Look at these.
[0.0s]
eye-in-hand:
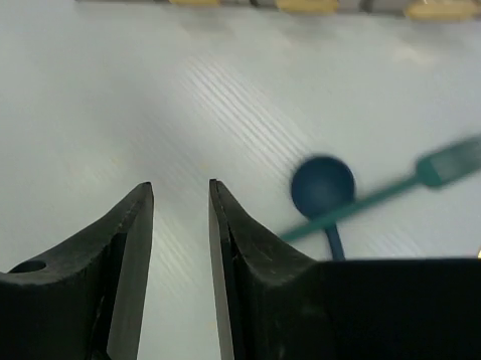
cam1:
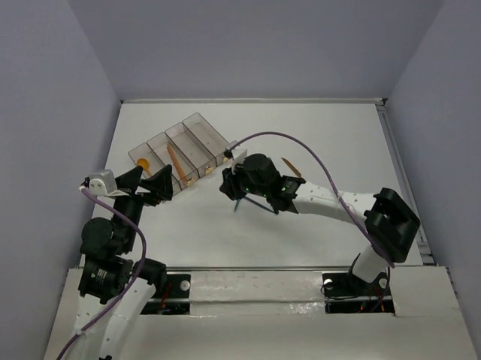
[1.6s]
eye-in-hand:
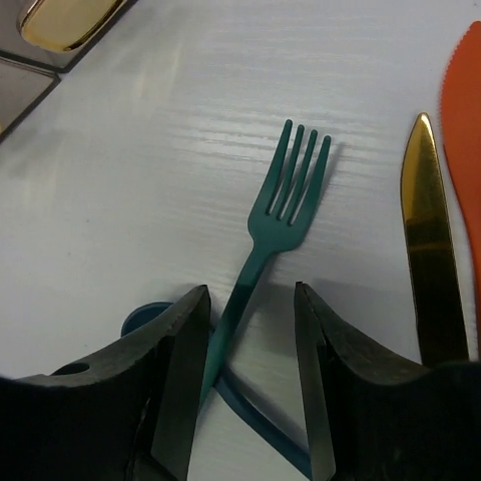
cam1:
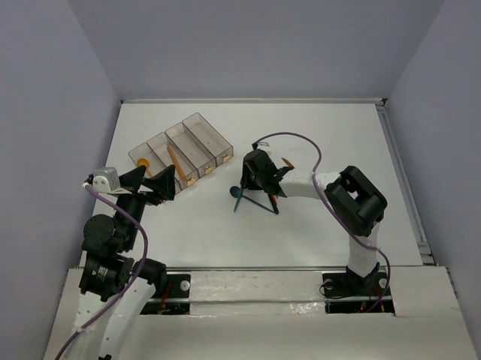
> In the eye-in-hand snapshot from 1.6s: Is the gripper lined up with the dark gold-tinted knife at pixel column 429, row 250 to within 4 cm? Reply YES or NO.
NO.
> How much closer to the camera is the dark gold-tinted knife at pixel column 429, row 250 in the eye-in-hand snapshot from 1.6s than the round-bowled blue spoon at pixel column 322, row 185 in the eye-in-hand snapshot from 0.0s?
11.6 cm.
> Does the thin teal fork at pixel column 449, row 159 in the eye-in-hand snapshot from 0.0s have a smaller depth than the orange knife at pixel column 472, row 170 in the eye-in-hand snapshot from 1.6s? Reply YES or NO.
NO.
